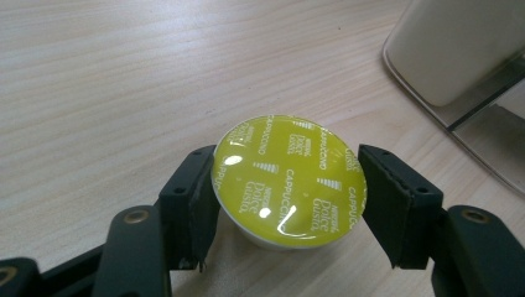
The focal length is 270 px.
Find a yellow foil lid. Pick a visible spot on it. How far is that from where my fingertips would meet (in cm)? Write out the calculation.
Where the fingertips would meet: at (285, 166), depth ≈ 11.4 cm
Yellow foil lid: at (289, 176), depth ≈ 7.9 cm
Forward = object depth - fingertip depth = 7.9 - 11.4 = -3.5 cm
Right of the fingertips ≈ -0.2 cm
Down from the fingertips ≈ 0.1 cm
Distance = √(forward² + right² + down²) = √((-3.5)² + (-0.2)² + 0.1²) = 3.5 cm
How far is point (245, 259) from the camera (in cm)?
10.8
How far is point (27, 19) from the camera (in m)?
0.147
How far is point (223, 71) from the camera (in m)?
0.157
